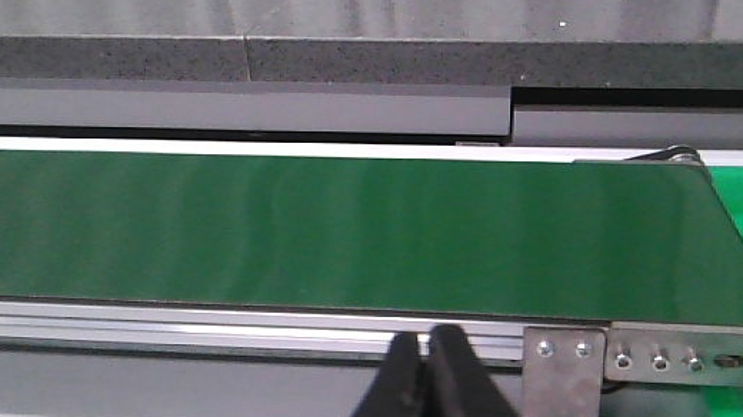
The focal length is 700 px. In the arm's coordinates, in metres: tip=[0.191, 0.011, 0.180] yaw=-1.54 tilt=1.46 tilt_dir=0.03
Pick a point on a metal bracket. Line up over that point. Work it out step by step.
Metal bracket: pixel (563, 357)
Going straight down, the gripper lands: below the picture
Error right in the picture ≈ 0.055 m
Error up in the picture ≈ 0.143 m
Picture right, in the arm's axes = (cos(yaw), sin(yaw)) = (cos(-1.54), sin(-1.54)) = (0.031, -1.000)
Picture up, in the arm's axes = (-sin(yaw), cos(yaw)) = (1.000, 0.031)
Move = error right × picture right + error up × picture up = 0.055 × (0.031, -1.000) + 0.143 × (1.000, 0.031) = (0.145, -0.051) m
Goal = tip + move = (0.191, 0.011) + (0.145, -0.051) = (0.336, -0.040) m
Distance to move = √(0.145² + (-0.051)²) = 0.154 m
Lined up before moving (within 0.02 m)? 0.154 ≥ 0.02, so no
